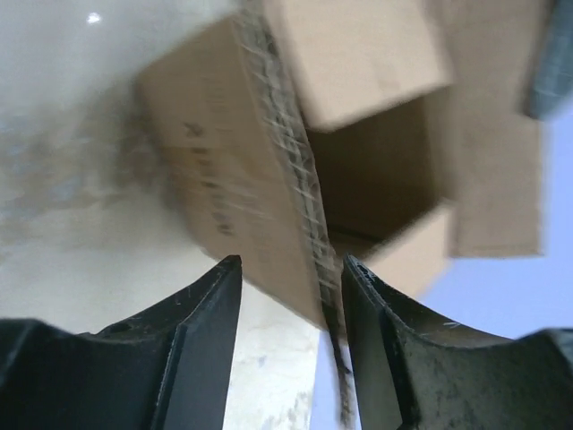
Prompt: I want to know how far point (424, 41) is from point (532, 90). (Unit: metres) Answer in JSON.
Response: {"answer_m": 0.060}

Prompt: Of point (550, 115) and point (69, 308), which one is farther from the camera? Answer in JSON.
Response: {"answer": "point (69, 308)"}

Prompt: I'm trying to tell which is farther from the camera, point (308, 374) or point (65, 109). Answer in JSON.
Response: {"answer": "point (308, 374)"}

